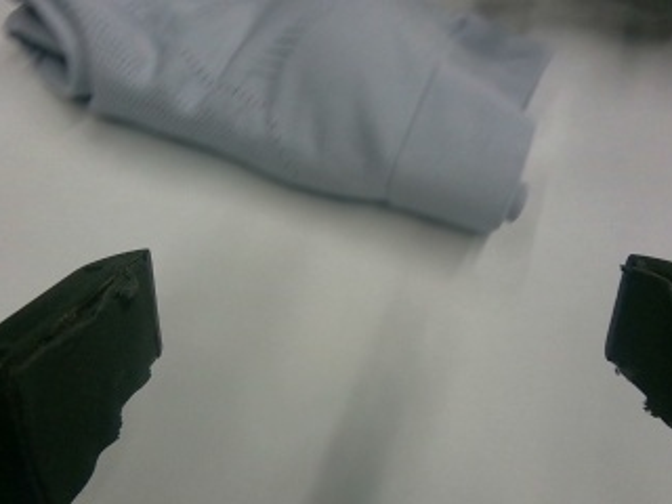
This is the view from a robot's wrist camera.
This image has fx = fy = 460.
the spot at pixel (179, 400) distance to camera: 19.7cm
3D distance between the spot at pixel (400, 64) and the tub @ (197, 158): can't see any tub
